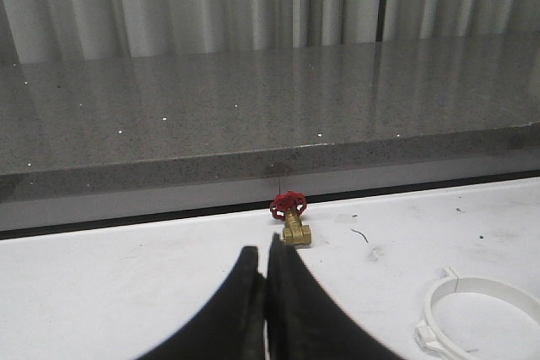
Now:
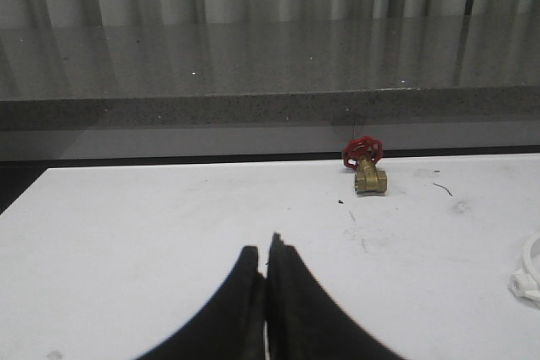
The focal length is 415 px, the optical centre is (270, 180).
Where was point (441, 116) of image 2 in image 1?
[355, 165]
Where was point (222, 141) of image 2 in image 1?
[154, 201]
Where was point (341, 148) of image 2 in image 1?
[268, 198]
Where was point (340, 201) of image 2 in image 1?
hidden
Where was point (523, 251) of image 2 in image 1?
[424, 302]
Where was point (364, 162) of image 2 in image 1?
[290, 217]
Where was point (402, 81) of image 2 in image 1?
[320, 135]
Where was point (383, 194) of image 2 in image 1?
[308, 245]
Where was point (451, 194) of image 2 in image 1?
[367, 241]
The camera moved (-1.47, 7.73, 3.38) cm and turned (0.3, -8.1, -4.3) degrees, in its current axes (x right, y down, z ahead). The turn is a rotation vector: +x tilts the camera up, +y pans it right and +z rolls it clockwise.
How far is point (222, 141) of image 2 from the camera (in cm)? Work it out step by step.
Match in image 1: (154, 201)
Lens distortion: small
Without the rotation = (154, 201) rotated by (-0.3, 8.1, 4.3) degrees = (214, 196)
Shift in y = 196 - 141 = 55 px
Pixels from centre = 196 - 180 = 16 px
Depth = (focal length × move down - pixels from centre × move ahead) / shift = (415 × 7.73 - 16 × 3.38) / 55 = (3207.95 - 54.08) / 55 = 3153.87 / 55 = 57.3 cm
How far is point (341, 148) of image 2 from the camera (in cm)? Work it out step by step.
Match in image 1: (268, 198)
Lens distortion: small
Without the rotation = (268, 198) rotated by (-0.3, 8.1, 4.3) degrees = (326, 202)
Shift in y = 202 - 148 = 54 px
Pixels from centre = 202 - 180 = 22 px
Depth = (focal length × move down - pixels from centre × move ahead) / shift = (415 × 7.73 - 22 × 3.38) / 54 = (3207.95 - 74.36) / 54 = 3133.59 / 54 = 58.0 cm
